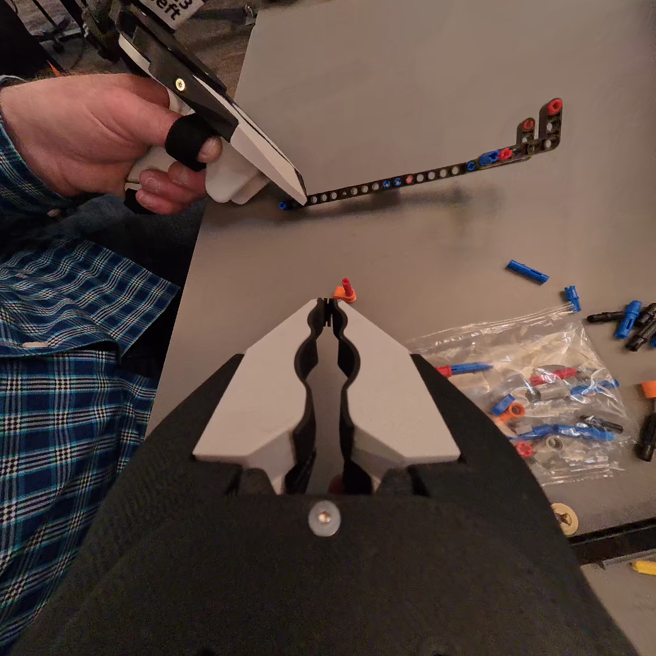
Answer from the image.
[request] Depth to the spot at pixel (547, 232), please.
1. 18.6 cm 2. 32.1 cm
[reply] 1
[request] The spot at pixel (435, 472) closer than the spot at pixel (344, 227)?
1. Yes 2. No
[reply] 1
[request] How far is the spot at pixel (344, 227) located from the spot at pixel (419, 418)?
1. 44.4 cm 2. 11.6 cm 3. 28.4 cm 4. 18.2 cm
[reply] 4
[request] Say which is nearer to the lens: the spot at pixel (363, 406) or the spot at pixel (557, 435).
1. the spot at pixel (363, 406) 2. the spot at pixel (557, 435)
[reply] 1
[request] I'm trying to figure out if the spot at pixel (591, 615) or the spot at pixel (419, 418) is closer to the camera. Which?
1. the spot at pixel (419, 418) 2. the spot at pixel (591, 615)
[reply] 2
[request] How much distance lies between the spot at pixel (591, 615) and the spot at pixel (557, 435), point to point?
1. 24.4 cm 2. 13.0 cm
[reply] 2
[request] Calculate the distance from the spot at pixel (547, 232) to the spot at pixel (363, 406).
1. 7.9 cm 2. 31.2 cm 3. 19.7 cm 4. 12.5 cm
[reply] 3
